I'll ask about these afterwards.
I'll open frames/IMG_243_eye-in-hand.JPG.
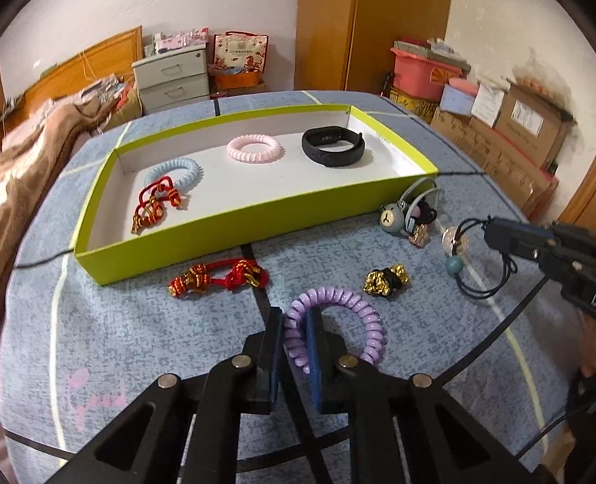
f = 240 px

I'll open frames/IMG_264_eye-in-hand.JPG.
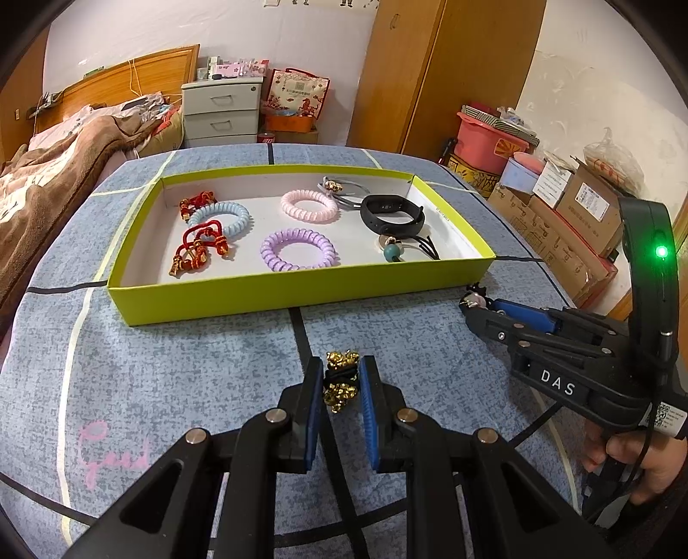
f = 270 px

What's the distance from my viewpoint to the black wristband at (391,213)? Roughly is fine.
260 millimetres.
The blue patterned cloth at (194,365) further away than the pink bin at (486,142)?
Nope.
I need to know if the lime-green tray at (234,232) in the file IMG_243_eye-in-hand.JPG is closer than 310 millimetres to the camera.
Yep.
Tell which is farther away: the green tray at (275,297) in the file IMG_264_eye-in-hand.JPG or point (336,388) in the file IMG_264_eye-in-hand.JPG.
The green tray at (275,297) in the file IMG_264_eye-in-hand.JPG.
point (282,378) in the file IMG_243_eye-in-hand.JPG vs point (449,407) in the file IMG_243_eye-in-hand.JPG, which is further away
Point (282,378) in the file IMG_243_eye-in-hand.JPG.
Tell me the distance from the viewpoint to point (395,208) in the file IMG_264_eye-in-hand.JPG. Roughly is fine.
255 millimetres.
